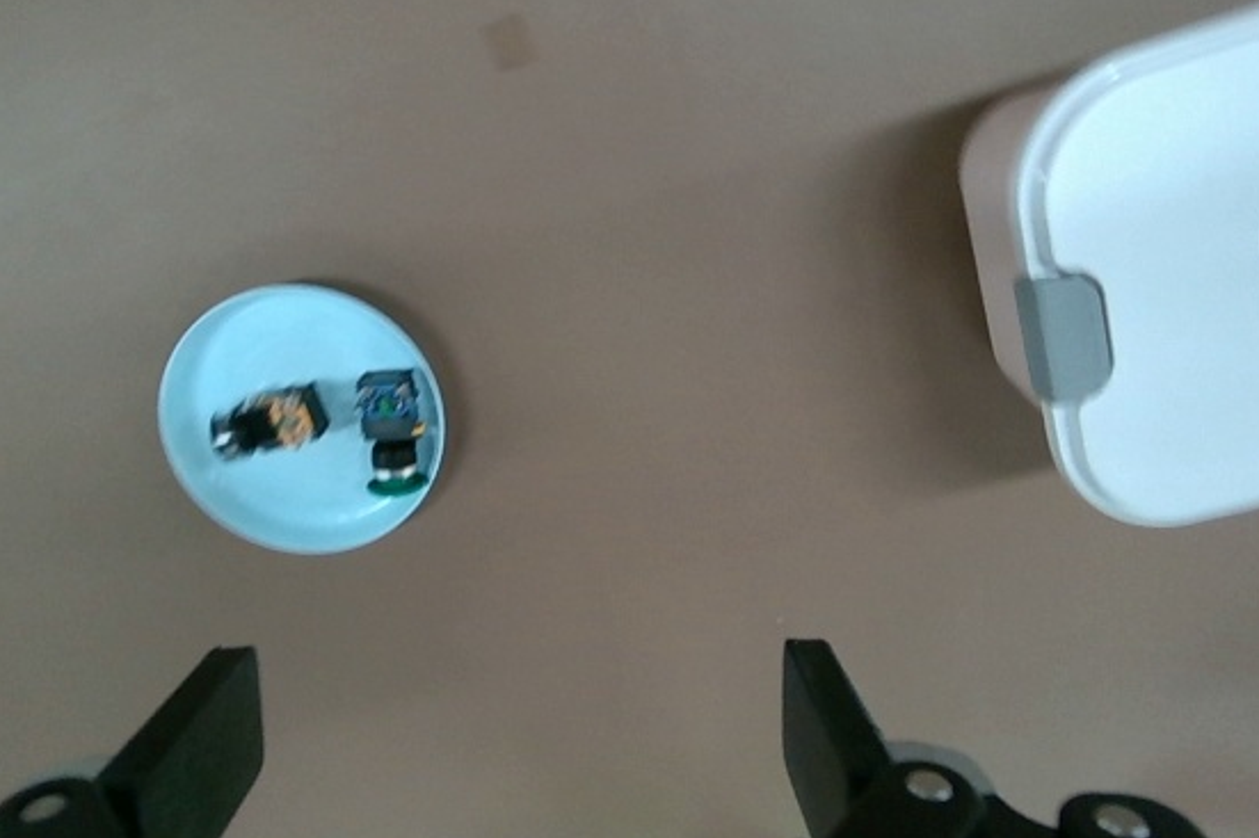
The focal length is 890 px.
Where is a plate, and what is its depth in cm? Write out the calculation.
Pixel: (302, 503)
Edge pixels: (240, 296), (364, 545)
Size in the image = √((364 − 240)² + (545 − 296)²) = 278 px
Actual size ≈ 18.5 cm
Distance = focal length × actual size ÷ size in the image = 890 × 18.5 ÷ 278 = 59.2 cm
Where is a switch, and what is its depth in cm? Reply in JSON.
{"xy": [279, 423], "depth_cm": 56.1}
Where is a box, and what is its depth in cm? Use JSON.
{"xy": [1193, 293], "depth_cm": 40.8}
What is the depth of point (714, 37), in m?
0.525
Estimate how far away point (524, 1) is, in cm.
52.1
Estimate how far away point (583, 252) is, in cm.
56.1
